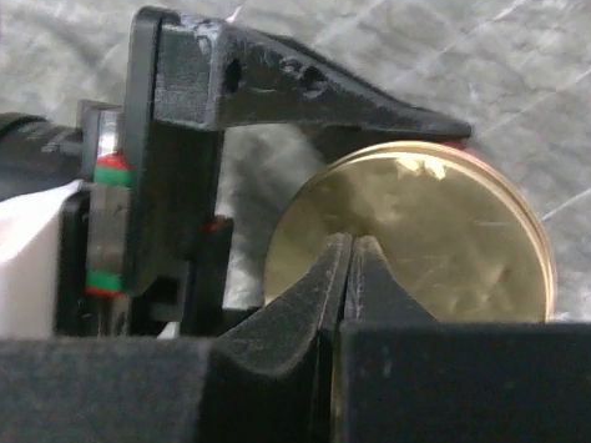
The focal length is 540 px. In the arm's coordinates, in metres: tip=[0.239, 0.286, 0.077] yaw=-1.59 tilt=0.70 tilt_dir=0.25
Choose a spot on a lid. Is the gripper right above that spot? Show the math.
Lid: pixel (450, 232)
Going straight down, the gripper lands at: (401, 192)
Offset right in the image ≈ 0.026 m
Offset up in the image ≈ 0.005 m, after correcting for the viewing angle (in raw pixels, the point is below the landing spot)
Image right, in the arm's axes = (cos(yaw), sin(yaw)) = (cos(-1.59), sin(-1.59)) = (-0.019, -1.000)
Image up, in the arm's axes = (-sin(yaw), cos(yaw)) = (1.000, -0.019)
Move = offset right × image right + offset up × image up = 0.026 × (-0.019, -1.000) + 0.005 × (1.000, -0.019) = (0.005, -0.026) m
Goal = tip + move = (0.239, 0.286) + (0.005, -0.026) = (0.244, 0.260) m
Length of the move = √(0.005² + (-0.026)²) = 0.026 m
Lined up (within 0.02 m)? 0.026 ≥ 0.02, so no
